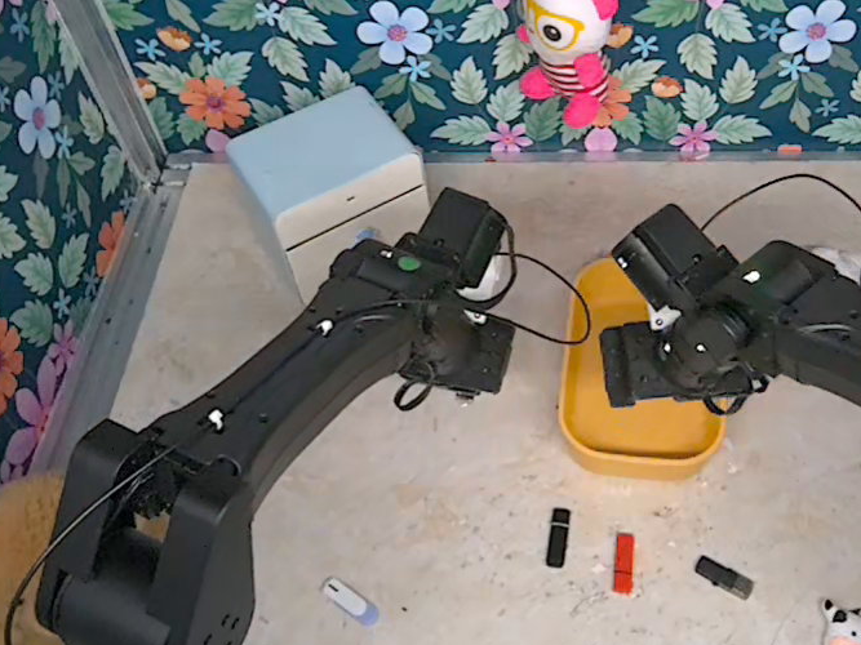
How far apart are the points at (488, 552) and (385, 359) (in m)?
0.371
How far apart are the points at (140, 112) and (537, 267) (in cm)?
67.2
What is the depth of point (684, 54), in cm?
115.1
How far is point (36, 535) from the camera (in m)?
0.701
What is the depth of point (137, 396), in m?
1.012
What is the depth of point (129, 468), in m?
0.466
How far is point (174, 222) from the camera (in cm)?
117.6
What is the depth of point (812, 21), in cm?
111.4
